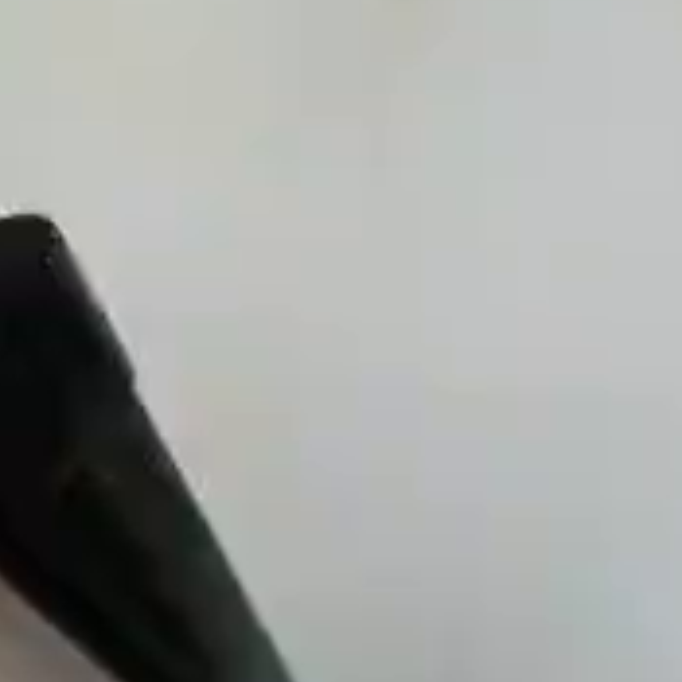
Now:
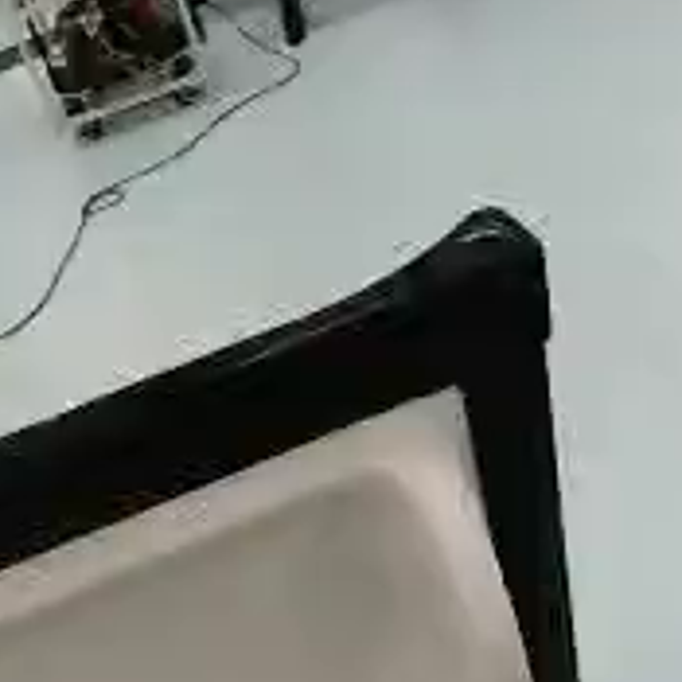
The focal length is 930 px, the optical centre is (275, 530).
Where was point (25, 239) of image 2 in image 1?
out of view
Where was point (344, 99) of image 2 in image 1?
out of view
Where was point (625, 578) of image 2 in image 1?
[557, 192]
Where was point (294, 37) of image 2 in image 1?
out of view
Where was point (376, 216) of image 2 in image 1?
out of view
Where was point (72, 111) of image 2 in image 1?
out of view
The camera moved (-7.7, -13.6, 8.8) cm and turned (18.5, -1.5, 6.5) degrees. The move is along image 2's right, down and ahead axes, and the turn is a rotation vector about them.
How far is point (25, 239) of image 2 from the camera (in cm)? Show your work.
Same point in image 1: out of view, so can't triangulate
Estimated depth ≈ 248.5 cm
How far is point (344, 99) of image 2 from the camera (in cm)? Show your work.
Same point in image 1: out of view, so can't triangulate
Estimated depth ≈ 255.2 cm
